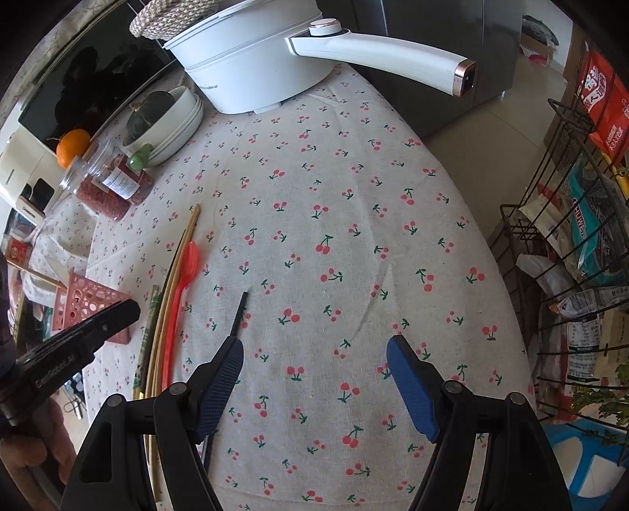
Give me the depth of the spot at pixel (343, 193). Answer in millimeters. Roughly is fine. Just the number.
Answer:
215
In the actual world, the spot at pixel (399, 235) is how far from the spot at pixel (343, 193), in millimeters? Roughly is fine. Just the number.
Answer:
67
What depth would a depth sensor at the camera report for the spot at pixel (400, 441), in millimeters? Roughly is fine. Just the number.
Answer:
135
The spot at pixel (226, 90) is less than 480 mm from camera, true?
Answer:
yes
How much is the distance from the spot at pixel (400, 441) to the spot at pixel (184, 285), in millimeters? Roughly is fine. Just the number.
Answer:
245
Distance from the spot at pixel (202, 391) to the spot at pixel (422, 414), in millimeters? Roughly is fine. Just the number.
Answer:
79
